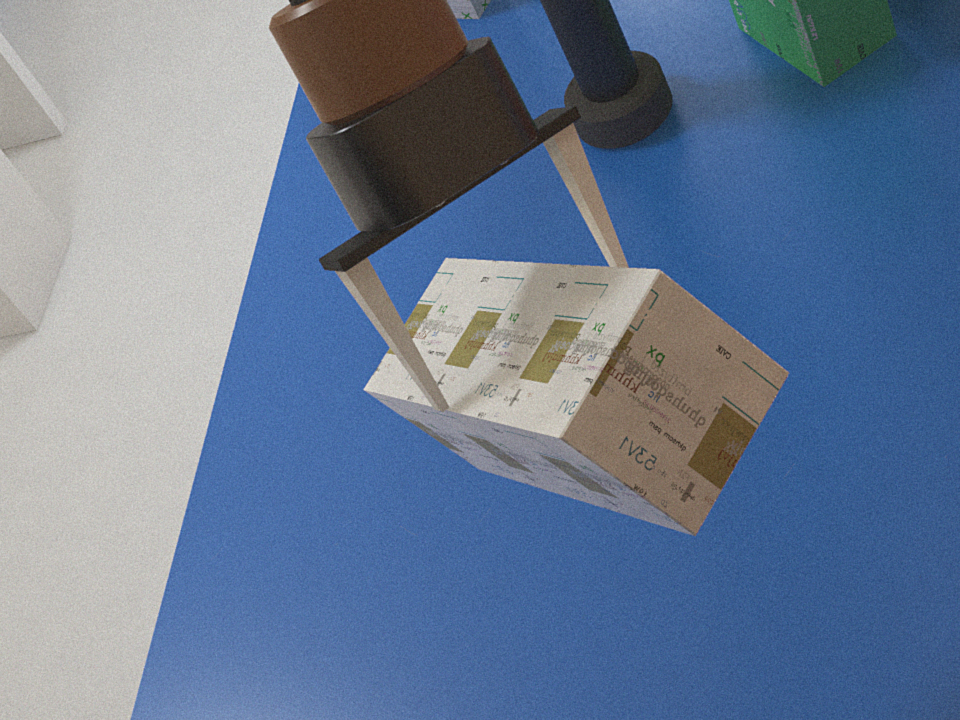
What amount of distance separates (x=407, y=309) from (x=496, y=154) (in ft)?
1.795

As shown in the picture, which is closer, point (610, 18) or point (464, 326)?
point (464, 326)

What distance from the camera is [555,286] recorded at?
0.738 metres

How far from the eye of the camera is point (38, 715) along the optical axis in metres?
2.262

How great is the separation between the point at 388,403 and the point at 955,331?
0.401 meters

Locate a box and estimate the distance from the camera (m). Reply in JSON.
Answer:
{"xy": [585, 384], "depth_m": 0.666}

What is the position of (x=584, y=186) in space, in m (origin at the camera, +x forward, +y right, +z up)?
(0.765, 0.046, 0.077)

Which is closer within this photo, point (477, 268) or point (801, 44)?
point (477, 268)

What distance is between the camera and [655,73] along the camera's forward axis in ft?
4.163

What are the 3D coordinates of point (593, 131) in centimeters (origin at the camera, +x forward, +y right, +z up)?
(127.5, 8.3, 16.8)

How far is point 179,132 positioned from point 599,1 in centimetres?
191.2

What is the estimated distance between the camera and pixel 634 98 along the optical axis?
1.259 meters

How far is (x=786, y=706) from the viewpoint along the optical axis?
3.071 feet

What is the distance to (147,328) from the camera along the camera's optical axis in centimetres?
270.0

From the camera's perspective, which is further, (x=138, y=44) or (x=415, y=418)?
(x=138, y=44)

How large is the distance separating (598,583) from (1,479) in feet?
5.746

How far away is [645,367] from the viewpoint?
26.46 inches

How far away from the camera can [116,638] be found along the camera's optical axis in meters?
2.297
